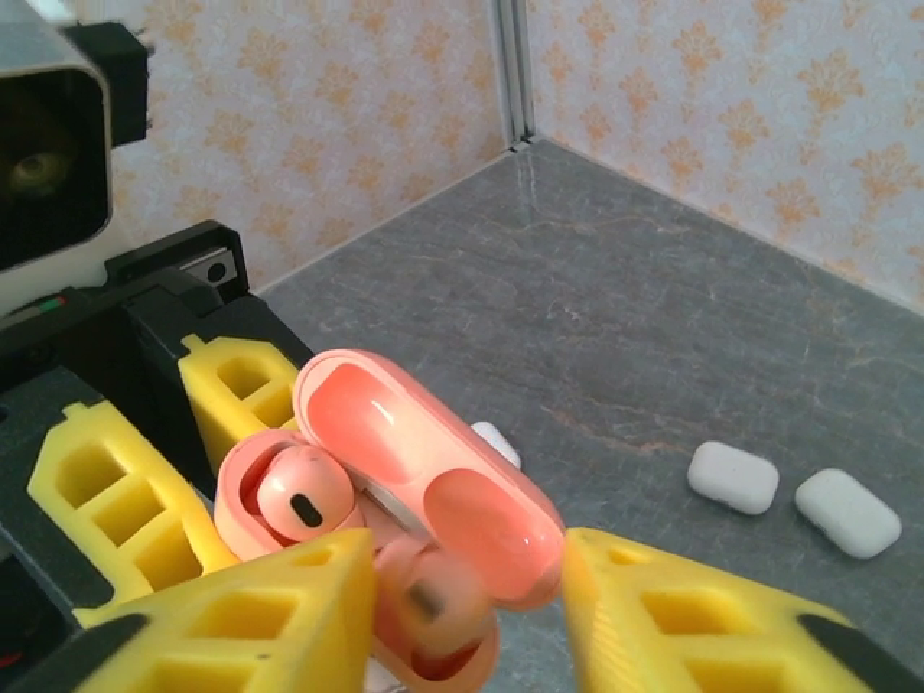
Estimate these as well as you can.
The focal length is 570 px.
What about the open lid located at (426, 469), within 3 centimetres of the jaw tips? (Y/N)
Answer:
Y.
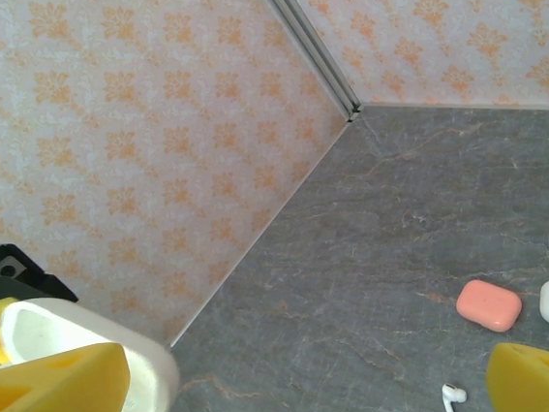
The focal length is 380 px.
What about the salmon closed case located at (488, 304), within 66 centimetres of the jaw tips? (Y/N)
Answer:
Y.
